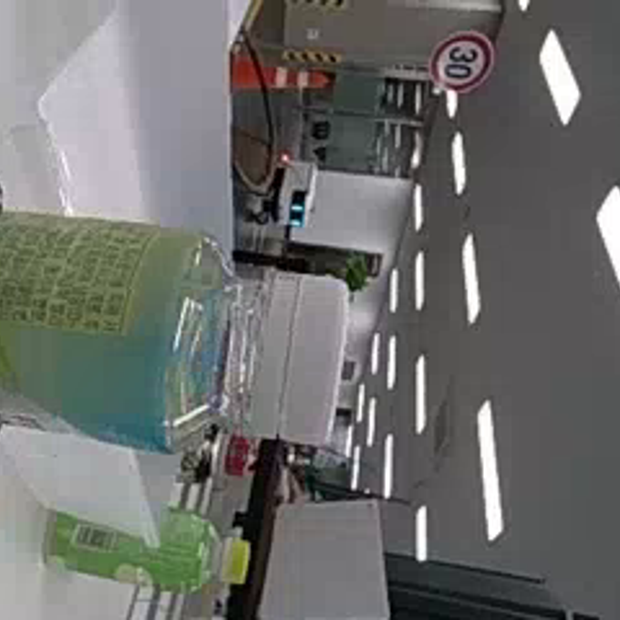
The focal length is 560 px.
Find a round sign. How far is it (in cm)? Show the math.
Position in the image: (463, 60)
Edges: (443, 41), (482, 80)
Size in pixels = sqrt((482 - 443)^2 + (80 - 41)^2) = 55 px
Real size: about 41.8 cm
Depth = focal length * real size / size in pixels = 560 * 41.8 / 55 = 425.6 cm
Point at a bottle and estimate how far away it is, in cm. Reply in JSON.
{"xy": [32, 319], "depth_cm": 11.4}
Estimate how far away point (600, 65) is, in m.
3.920
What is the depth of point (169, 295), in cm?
11.0
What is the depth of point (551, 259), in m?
4.171
